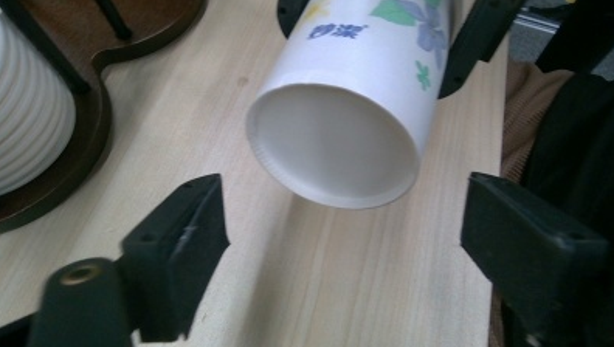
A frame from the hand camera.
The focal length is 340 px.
Relative to the camera, the spot at pixel column 61, row 146 sits at a depth of 0.150 m.
The spot at pixel column 65, row 2 sits 0.183 m from the camera.
The 3D distance between the spot at pixel column 61, row 146 and the spot at pixel column 65, row 2 comes to 0.090 m.
Checking the spot at pixel column 331, row 14 against the spot at pixel column 532, row 90, the one with less depth is the spot at pixel column 331, row 14.
From where the picture was taken, the spot at pixel column 583, row 205 is about 0.212 m away.
The distance between the lens and the spot at pixel column 155, row 45 is 0.186 m.
